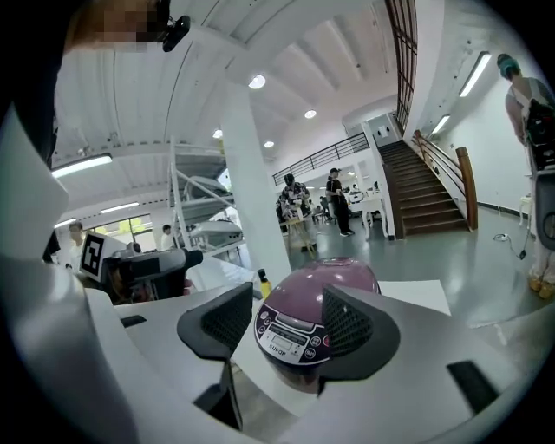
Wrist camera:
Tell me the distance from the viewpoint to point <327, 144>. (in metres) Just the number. 6.04
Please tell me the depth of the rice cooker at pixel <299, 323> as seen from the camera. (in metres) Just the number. 0.20
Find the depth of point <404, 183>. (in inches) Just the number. 100
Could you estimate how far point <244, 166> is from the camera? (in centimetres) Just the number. 97
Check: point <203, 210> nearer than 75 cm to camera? no
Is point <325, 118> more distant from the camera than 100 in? yes
